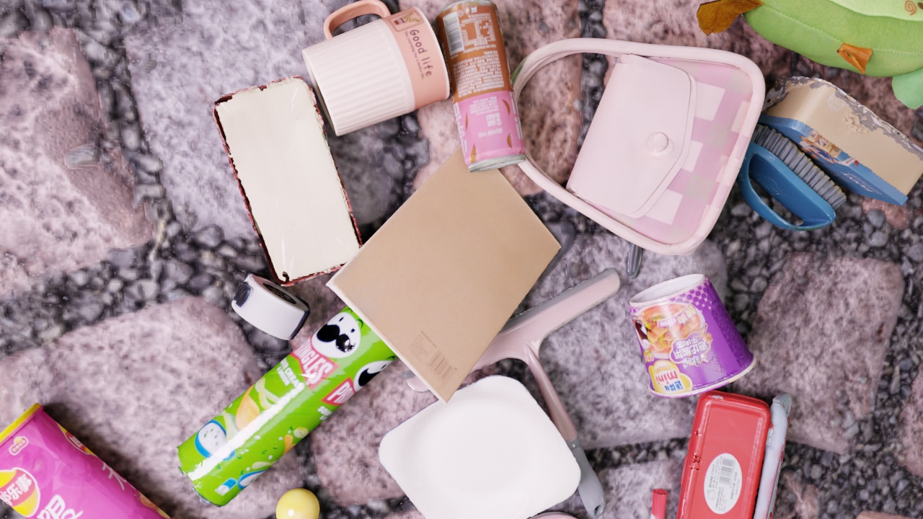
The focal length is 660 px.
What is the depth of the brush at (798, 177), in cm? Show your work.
Opposite edges: (747, 148), (830, 224)
Physical size across the line of sight ~ 12.0 cm
Size in the image = sqrt((830 - 747)**2 + (224 - 148)**2) = 113 px
Distance from the camera = focal length * physical size / size in the image = 660 * 12.0 / 113 = 70.1 cm
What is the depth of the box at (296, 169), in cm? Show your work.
Opposite edges: (255, 86), (322, 275)
Physical size across the line of sight ~ 17.4 cm
Size in the image = sqrt((322 - 255)**2 + (275 - 86)**2) = 201 px
Distance from the camera = focal length * physical size / size in the image = 660 * 17.4 / 201 = 57.1 cm
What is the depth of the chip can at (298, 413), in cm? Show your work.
Opposite edges: (193, 487), (374, 332)
Physical size across the line of sight ~ 21.6 cm
Size in the image = sqrt((374 - 193)**2 + (487 - 332)**2) = 238 px
Distance from the camera = focal length * physical size / size in the image = 660 * 21.6 / 238 = 59.9 cm
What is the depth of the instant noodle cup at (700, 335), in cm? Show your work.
Opposite edges: (671, 279), (708, 391)
Physical size across the line of sight ~ 12.0 cm
Size in the image = sqrt((708 - 671)**2 + (391 - 279)**2) = 118 px
Distance from the camera = focal length * physical size / size in the image = 660 * 12.0 / 118 = 67.1 cm
